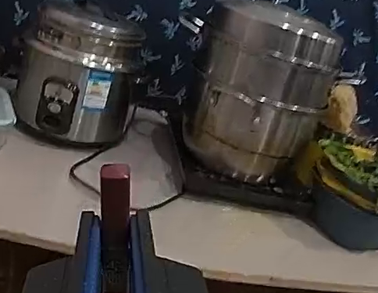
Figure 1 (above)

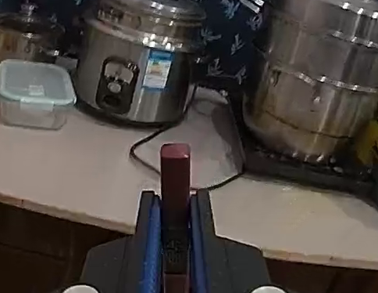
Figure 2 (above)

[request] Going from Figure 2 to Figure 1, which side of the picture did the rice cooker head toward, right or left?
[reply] left
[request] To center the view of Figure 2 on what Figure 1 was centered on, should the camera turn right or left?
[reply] right
